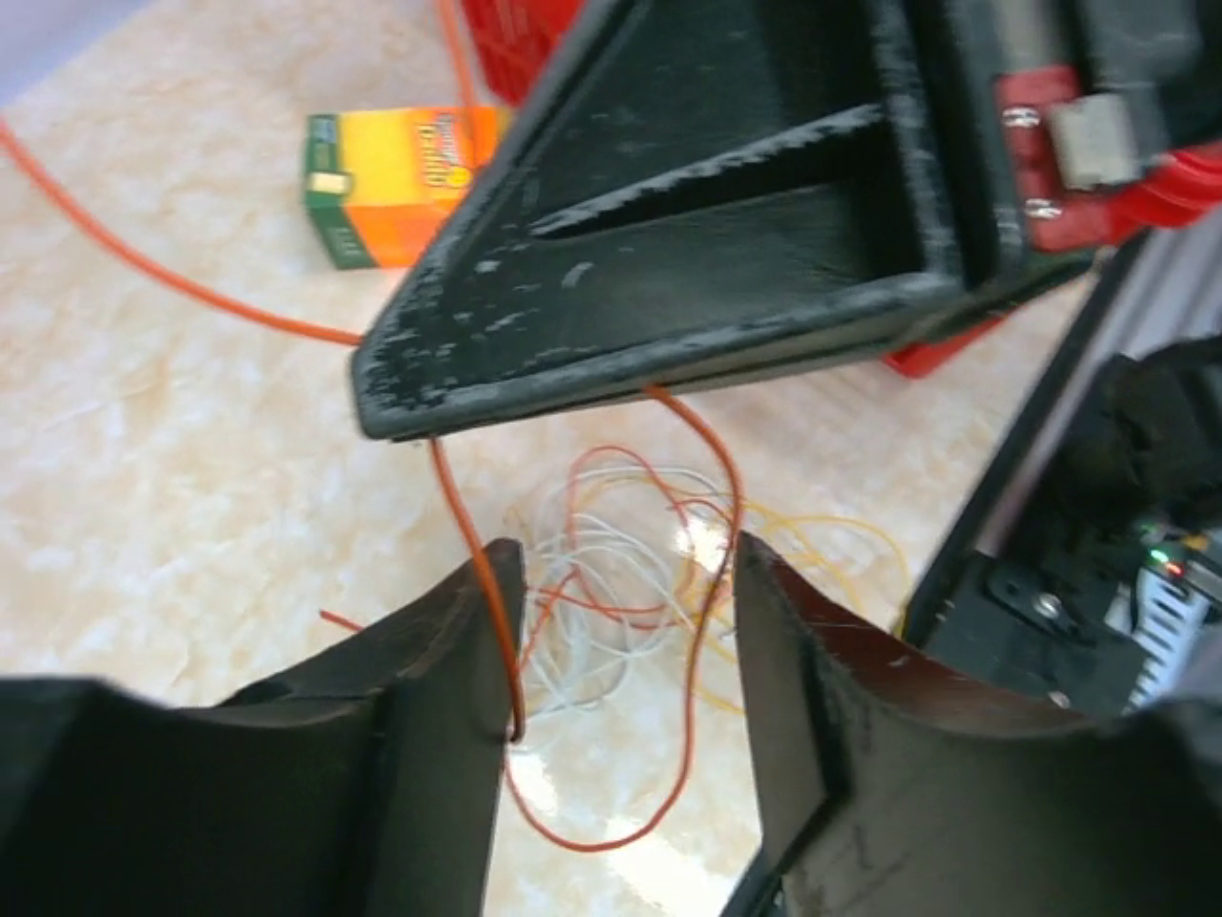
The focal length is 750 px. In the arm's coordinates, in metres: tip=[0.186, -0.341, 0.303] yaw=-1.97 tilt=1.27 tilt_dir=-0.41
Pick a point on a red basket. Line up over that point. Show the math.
Red basket: pixel (516, 33)
Going straight down, the gripper lands at: (605, 694)
Offset right in the picture ≈ -0.063 m
Offset up in the picture ≈ 0.386 m
Picture right, in the arm's axes = (cos(yaw), sin(yaw)) = (cos(-1.97), sin(-1.97)) = (-0.389, -0.921)
Picture up, in the arm's axes = (-sin(yaw), cos(yaw)) = (0.921, -0.389)
Move = offset right × picture right + offset up × picture up = -0.063 × (-0.389, -0.921) + 0.386 × (0.921, -0.389) = (0.380, -0.092) m
Target = tip + move = (0.186, -0.341) + (0.380, -0.092) = (0.566, -0.433) m
Length of the move = √(0.380² + (-0.092)²) = 0.391 m
Lined up already (within 0.02 m)? 0.391 ≥ 0.02, so no
